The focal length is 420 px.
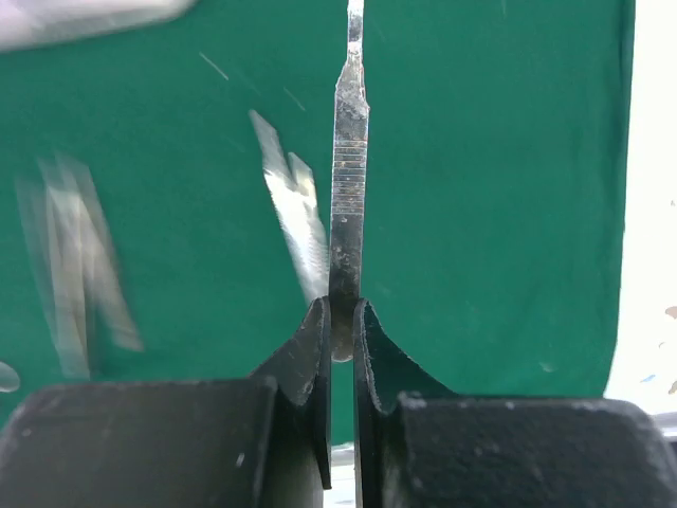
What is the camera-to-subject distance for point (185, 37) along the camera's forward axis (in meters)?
0.193

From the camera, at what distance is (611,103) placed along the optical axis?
0.206 meters

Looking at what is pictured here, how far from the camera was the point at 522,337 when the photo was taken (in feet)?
0.888

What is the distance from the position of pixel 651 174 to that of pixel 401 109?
0.144m

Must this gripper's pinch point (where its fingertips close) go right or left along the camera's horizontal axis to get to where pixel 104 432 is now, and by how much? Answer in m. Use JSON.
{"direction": "left", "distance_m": 0.017}

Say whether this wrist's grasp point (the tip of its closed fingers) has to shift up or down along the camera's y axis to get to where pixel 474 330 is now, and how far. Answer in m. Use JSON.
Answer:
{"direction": "down", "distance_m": 0.027}

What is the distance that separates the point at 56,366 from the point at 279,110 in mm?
232

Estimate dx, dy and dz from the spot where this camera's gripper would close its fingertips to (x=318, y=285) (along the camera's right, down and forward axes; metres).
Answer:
(-0.016, -0.003, 0.102)

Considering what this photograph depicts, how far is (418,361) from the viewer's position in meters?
0.278

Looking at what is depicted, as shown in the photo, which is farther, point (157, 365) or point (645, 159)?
point (157, 365)

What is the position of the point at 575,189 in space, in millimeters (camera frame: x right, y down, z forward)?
(126, -39, 227)

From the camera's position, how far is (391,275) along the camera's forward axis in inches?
9.82

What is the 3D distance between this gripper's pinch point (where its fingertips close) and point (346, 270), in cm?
2.2

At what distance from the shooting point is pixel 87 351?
27.4 cm

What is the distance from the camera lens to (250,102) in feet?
0.675

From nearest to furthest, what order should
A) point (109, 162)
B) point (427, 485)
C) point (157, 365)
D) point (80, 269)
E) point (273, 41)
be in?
point (427, 485), point (273, 41), point (109, 162), point (80, 269), point (157, 365)

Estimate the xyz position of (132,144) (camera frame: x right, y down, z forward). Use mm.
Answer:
(-111, -60, 214)

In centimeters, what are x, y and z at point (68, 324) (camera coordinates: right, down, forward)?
(-17.9, 4.1, 26.4)

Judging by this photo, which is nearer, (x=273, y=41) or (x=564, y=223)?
(x=273, y=41)

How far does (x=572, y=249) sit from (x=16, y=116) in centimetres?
30.8

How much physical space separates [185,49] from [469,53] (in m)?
0.134

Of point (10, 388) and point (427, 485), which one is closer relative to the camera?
point (427, 485)

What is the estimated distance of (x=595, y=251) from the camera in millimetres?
243

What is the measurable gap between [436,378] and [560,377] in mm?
86

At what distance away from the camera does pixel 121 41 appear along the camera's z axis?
193mm

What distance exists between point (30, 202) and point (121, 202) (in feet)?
0.166

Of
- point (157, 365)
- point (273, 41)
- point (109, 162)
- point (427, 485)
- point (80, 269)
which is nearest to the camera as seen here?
point (427, 485)
